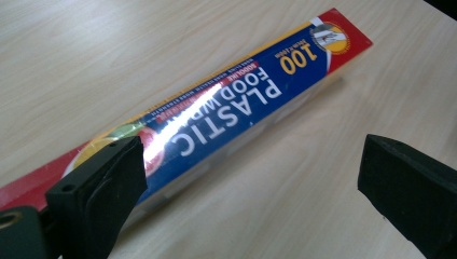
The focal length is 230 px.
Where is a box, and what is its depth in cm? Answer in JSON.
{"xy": [194, 130], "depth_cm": 14.9}
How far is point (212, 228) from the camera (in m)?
0.176
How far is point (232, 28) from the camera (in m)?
0.260
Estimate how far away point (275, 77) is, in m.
0.174
